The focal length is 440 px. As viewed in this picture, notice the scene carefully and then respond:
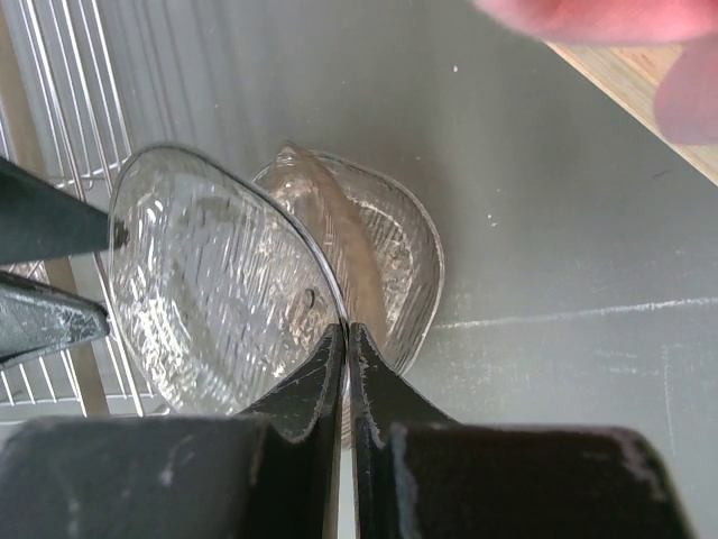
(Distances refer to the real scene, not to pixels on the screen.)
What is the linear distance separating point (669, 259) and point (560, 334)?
6.5 centimetres

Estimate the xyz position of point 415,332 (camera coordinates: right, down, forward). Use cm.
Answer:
(3.4, 3.5, 26.0)

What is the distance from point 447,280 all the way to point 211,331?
0.452 ft

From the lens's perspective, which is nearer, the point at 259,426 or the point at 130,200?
the point at 259,426

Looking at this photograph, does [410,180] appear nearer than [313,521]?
No

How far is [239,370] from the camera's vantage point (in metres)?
0.187

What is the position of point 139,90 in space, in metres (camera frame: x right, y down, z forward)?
(-0.163, -0.136, 0.324)

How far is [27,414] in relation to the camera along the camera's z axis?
44.1cm

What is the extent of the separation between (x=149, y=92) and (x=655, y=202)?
1.096 ft

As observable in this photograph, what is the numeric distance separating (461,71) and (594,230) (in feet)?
0.366

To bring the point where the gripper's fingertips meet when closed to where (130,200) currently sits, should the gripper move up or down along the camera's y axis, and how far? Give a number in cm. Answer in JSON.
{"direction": "up", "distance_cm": 5.3}

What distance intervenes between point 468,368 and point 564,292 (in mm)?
71

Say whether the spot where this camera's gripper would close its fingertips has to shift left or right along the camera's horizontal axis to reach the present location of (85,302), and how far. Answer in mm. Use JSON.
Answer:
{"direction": "left", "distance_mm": 92}

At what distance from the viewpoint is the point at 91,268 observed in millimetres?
368

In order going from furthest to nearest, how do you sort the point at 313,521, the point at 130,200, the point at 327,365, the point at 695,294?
the point at 695,294, the point at 130,200, the point at 327,365, the point at 313,521

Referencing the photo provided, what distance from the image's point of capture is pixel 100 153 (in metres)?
0.343

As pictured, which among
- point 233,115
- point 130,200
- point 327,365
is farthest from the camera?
point 233,115

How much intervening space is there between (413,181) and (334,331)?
5.99 inches

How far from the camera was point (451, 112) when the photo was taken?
0.807 feet

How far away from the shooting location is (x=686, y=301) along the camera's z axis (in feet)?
0.717

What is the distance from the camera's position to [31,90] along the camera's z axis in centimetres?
36.6

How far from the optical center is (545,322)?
24.5cm

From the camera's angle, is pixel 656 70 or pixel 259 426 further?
pixel 656 70

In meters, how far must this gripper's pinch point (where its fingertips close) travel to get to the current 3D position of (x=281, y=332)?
0.036

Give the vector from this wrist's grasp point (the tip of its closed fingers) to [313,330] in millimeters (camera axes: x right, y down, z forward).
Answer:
(-13, 1, 14)

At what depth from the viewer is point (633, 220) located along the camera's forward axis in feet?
0.727

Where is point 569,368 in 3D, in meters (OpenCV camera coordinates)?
(0.118, 0.054, 0.244)
